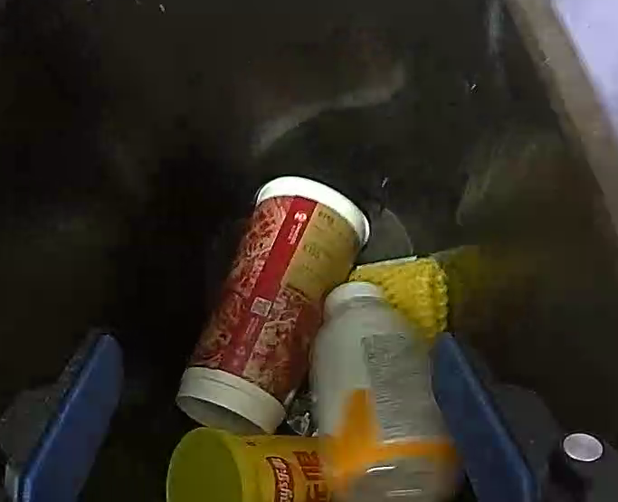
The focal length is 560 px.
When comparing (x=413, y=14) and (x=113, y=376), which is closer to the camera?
(x=113, y=376)

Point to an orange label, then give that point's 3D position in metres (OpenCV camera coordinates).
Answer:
(380, 405), at (0.036, 0.078, 0.272)

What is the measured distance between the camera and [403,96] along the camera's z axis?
0.286m

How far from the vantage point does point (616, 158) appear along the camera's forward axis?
0.125 meters

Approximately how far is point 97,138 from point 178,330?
13.8 cm

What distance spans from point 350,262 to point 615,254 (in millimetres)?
263

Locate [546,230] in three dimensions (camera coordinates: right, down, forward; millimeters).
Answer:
(72, -5, 159)

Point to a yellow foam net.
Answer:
(419,288)

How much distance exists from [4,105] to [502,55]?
0.617 ft

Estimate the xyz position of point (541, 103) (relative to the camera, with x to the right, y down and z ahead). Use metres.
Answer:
(0.066, -0.040, 0.142)

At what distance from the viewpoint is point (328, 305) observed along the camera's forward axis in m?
0.354

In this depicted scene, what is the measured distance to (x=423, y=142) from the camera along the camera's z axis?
29.4 centimetres

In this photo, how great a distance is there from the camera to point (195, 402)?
31.8cm

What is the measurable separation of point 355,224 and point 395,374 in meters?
0.125

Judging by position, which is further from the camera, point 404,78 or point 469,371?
point 404,78

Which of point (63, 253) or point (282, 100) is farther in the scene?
point (282, 100)

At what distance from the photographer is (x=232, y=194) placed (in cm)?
40.8

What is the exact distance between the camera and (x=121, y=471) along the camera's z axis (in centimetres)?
24.7

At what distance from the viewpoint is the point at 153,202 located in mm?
336

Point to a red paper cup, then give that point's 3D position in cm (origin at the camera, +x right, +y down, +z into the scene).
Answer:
(275, 295), at (-2.1, 2.8, 34.7)
